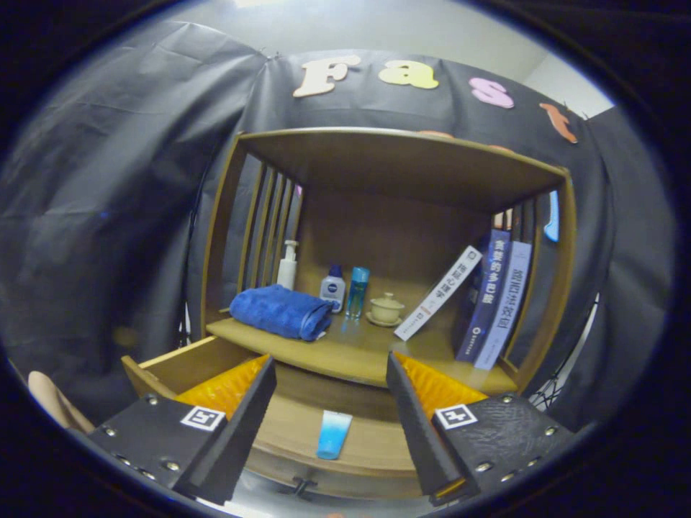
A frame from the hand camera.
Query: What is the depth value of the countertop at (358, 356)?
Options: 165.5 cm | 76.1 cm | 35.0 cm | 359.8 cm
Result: 35.0 cm
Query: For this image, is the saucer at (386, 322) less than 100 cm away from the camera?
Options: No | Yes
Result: Yes
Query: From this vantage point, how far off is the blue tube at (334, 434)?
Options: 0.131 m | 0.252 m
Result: 0.252 m
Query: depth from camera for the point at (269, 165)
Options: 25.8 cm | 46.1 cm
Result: 46.1 cm
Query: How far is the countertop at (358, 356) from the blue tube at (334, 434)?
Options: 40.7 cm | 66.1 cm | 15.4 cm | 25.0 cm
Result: 15.4 cm
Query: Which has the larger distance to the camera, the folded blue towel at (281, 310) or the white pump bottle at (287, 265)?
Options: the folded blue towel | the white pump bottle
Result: the white pump bottle
